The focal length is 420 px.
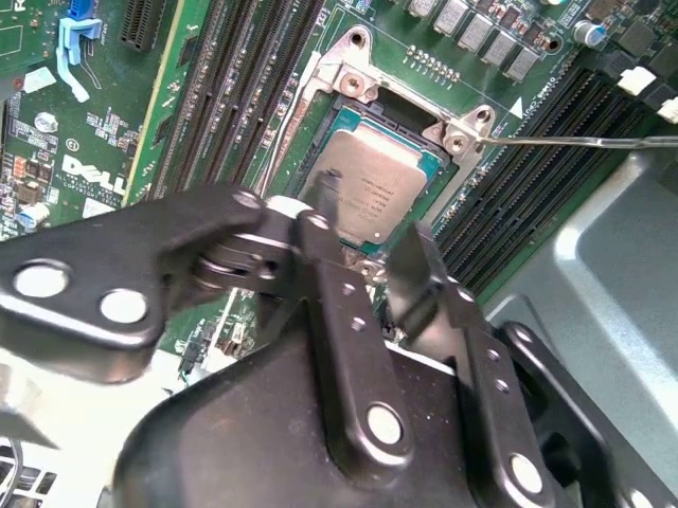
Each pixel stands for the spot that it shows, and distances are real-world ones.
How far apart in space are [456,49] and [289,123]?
66mm

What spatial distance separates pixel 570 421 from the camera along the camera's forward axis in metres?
0.097

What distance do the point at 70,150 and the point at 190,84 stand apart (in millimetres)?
62

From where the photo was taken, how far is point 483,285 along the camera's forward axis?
207 mm

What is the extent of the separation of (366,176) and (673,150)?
0.385ft

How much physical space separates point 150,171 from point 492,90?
0.437 feet

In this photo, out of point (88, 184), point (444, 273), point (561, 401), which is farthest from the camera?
point (88, 184)

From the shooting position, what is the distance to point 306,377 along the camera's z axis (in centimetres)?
7.1

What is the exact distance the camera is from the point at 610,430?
95 mm

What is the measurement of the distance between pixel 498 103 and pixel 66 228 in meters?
0.149

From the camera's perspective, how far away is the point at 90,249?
6.8 cm

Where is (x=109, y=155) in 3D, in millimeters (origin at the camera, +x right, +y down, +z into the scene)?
(-93, -40, 170)

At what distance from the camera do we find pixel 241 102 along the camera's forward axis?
0.155 metres

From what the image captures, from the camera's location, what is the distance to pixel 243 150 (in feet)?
0.545

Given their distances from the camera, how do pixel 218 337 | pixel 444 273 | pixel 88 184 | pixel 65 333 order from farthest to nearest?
pixel 218 337 → pixel 88 184 → pixel 444 273 → pixel 65 333

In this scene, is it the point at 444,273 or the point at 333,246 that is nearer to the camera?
the point at 333,246

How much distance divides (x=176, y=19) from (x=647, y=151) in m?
0.180

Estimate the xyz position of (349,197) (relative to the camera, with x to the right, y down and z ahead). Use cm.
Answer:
(0.4, -2.2, 17.1)

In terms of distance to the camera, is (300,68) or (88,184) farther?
(88,184)

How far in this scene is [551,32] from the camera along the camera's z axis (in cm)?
14.5

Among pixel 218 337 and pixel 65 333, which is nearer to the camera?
pixel 65 333

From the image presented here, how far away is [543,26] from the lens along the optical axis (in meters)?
0.144

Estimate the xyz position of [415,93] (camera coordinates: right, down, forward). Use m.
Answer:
(0.029, -0.059, 0.156)
